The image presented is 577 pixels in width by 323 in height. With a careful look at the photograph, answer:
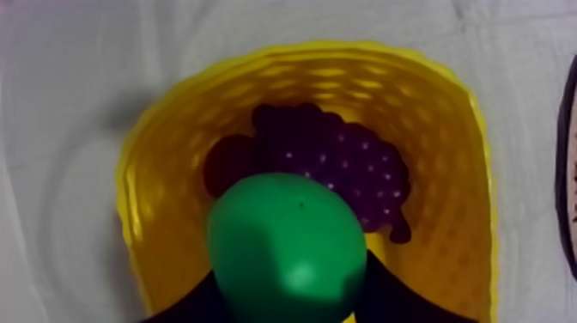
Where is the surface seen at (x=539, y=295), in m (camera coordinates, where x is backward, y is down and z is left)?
(-0.249, 0.136, -0.259)

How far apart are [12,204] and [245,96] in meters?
0.355

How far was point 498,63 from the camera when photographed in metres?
0.240

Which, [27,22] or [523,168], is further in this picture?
[27,22]

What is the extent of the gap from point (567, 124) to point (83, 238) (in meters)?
0.505

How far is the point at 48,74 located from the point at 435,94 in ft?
1.229

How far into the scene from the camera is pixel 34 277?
316 mm

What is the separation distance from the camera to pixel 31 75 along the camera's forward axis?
29.3 cm

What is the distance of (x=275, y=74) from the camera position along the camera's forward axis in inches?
7.07

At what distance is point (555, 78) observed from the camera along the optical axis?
232 mm

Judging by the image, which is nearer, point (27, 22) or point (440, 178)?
point (440, 178)

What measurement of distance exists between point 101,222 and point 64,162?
7.7 cm

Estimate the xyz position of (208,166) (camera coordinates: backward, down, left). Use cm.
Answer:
(-23.4, 0.1, 5.7)

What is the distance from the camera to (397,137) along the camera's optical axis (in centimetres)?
21.8

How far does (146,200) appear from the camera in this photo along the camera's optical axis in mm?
179

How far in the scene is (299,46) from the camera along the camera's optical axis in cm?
16.1

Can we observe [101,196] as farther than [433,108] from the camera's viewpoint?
Yes
